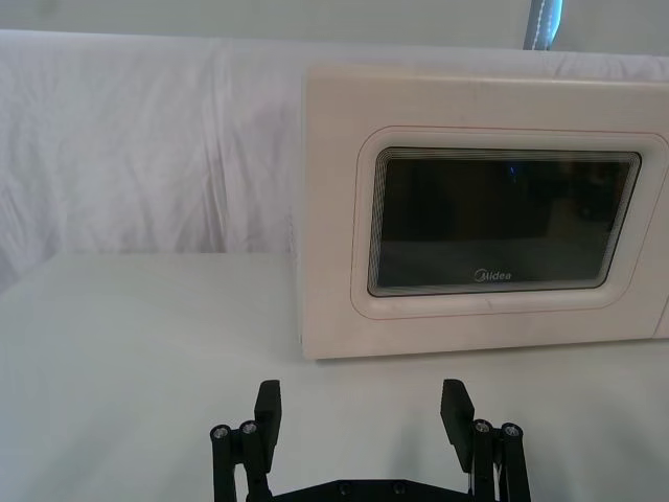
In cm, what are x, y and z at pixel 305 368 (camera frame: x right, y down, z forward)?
(-2.9, 10.7, 37.8)

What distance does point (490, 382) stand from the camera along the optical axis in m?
0.364

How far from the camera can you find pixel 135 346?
404 mm

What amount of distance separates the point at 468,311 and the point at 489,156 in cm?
13.6

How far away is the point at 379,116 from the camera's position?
28.9 cm

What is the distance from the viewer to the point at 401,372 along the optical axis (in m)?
0.375

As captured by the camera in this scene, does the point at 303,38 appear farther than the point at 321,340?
Yes

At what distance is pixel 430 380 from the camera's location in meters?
0.366

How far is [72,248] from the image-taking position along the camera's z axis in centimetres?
65.7

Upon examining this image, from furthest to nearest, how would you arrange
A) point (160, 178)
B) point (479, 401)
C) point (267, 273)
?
point (160, 178), point (267, 273), point (479, 401)

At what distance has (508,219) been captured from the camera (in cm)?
34.6

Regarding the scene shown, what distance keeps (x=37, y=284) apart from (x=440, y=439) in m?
0.503

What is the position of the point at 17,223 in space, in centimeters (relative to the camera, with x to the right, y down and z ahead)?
(-49.7, -4.5, 63.7)

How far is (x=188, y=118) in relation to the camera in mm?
607

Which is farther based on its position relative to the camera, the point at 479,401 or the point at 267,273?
the point at 267,273

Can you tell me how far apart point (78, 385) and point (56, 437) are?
2.25 inches

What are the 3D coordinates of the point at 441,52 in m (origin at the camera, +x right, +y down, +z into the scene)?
(0.158, -0.302, 0.625)

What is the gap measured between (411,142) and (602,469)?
10.42 inches

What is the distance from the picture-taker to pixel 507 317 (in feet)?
1.239

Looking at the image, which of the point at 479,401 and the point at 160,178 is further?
the point at 160,178

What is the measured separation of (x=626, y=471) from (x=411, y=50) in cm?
57.1

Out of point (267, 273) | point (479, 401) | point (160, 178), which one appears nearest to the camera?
point (479, 401)

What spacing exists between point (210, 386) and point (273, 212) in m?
0.367
